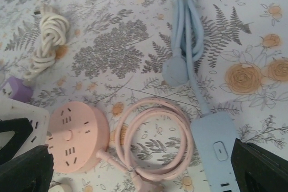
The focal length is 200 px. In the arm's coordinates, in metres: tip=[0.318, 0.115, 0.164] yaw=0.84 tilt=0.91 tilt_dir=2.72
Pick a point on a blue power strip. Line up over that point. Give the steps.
Blue power strip: at (217, 158)
Where the gripper would land: (197, 164)
Offset right in the picture ≈ 0.026 m
Offset up in the picture ≈ 0.004 m
Picture right, in the arm's axes = (cos(yaw), sin(yaw)) = (cos(0.84), sin(0.84)) = (0.667, 0.745)
Picture up, in the arm's axes = (-sin(yaw), cos(yaw)) = (-0.745, 0.667)
Move = offset right × picture right + offset up × picture up = 0.026 × (0.667, 0.745) + 0.004 × (-0.745, 0.667) = (0.014, 0.022) m
New position = tip + move = (0.318, 0.115) + (0.014, 0.022) = (0.332, 0.137) m
Length of the move = √(0.014² + 0.022²) = 0.026 m
Lined up before moving (within 0.02 m)? 0.026 ≥ 0.02, so no
